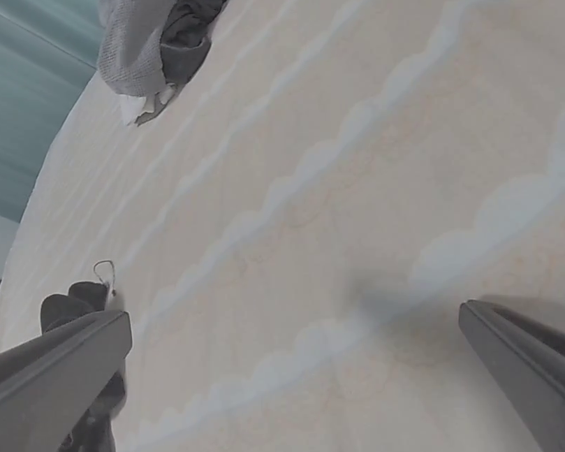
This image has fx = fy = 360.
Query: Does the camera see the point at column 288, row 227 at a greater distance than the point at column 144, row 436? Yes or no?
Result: No.
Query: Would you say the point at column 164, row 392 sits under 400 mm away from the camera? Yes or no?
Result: Yes.
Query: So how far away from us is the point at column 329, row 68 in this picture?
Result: Around 186 mm.
